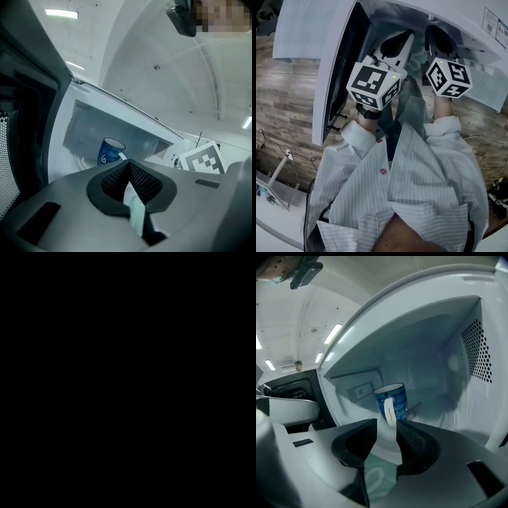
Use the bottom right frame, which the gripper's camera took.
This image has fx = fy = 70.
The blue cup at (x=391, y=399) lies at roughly 5.4 inches from the camera.
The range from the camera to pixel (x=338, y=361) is 4.3 inches.
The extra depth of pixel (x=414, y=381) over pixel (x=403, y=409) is 6.5 inches.
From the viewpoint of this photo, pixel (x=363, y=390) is 11.8 inches away.
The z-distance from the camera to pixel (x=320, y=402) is 6.8 inches.
